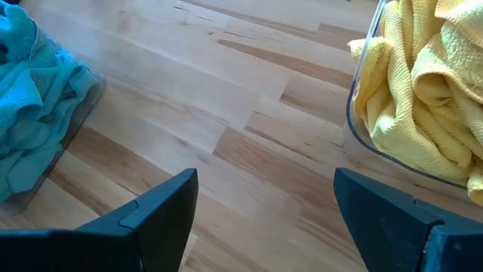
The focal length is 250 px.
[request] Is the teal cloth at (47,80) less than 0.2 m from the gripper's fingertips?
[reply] No.
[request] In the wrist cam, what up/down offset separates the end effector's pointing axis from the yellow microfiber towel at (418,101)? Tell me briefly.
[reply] 0.015 m up in the wrist view.
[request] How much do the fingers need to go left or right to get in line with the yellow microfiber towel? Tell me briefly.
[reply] Something like 0.124 m to the right.
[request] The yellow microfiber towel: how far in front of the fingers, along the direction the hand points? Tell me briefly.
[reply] Approx. 0.091 m.
